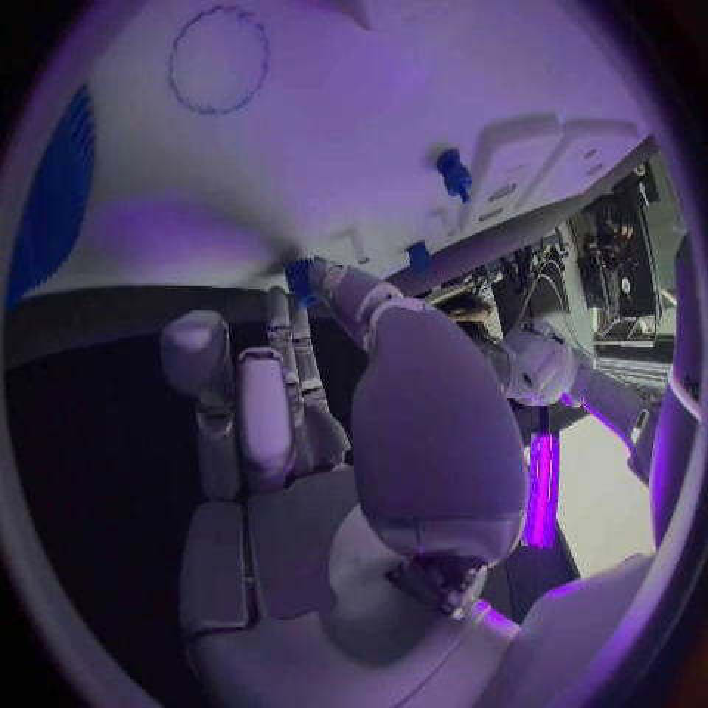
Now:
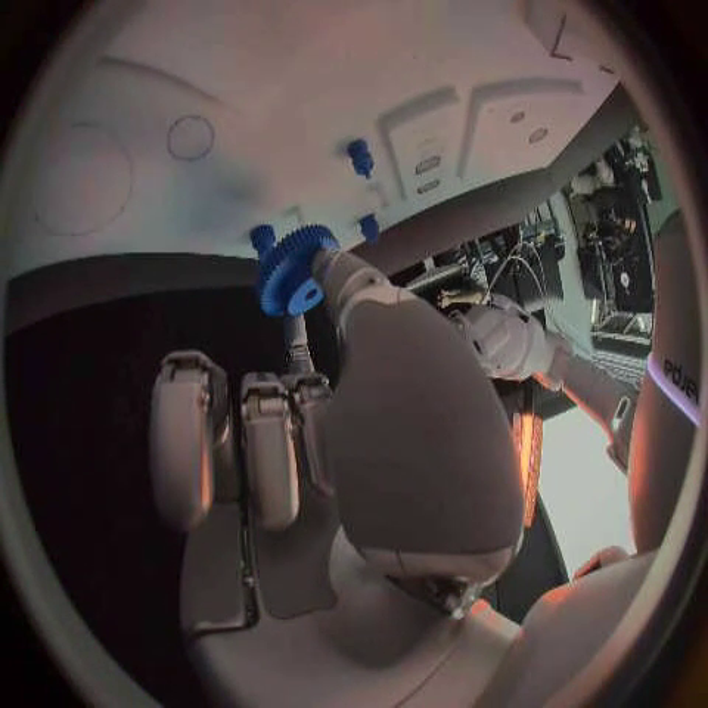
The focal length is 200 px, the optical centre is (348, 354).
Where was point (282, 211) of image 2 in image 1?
[332, 234]
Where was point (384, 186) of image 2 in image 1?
[450, 211]
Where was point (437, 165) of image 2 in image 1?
[509, 193]
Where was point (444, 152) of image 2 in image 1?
[522, 181]
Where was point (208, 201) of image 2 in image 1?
[235, 205]
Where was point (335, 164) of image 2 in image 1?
[421, 180]
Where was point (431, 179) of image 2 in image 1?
[497, 206]
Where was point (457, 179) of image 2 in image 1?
[515, 208]
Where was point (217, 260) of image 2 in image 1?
[235, 292]
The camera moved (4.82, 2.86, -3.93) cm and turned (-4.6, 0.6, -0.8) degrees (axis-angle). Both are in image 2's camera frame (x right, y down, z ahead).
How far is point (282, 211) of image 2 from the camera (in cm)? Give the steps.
Match in image 1: (332, 234)
Lens distortion: too large to triangulate
Depth ≈ 15.0 cm
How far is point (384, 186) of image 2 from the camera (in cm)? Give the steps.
Match in image 1: (450, 211)
Lens distortion: too large to triangulate
Depth ≈ 16.6 cm
